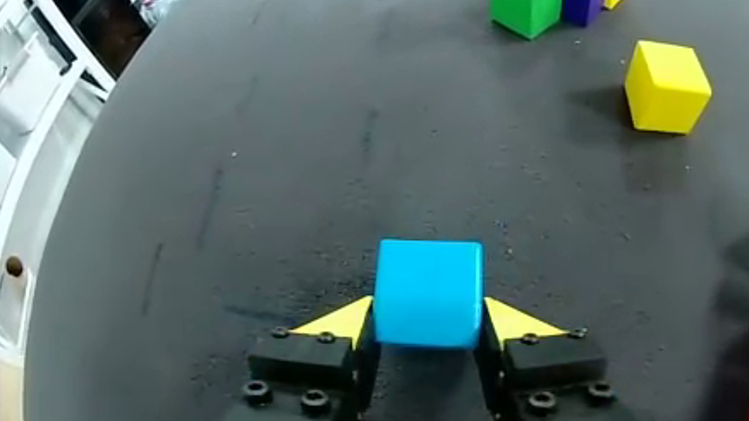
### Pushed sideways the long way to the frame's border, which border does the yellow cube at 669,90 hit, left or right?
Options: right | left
left

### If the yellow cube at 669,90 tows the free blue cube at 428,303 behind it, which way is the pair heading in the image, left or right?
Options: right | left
right

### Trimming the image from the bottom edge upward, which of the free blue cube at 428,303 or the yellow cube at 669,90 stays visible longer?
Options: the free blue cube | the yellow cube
the yellow cube

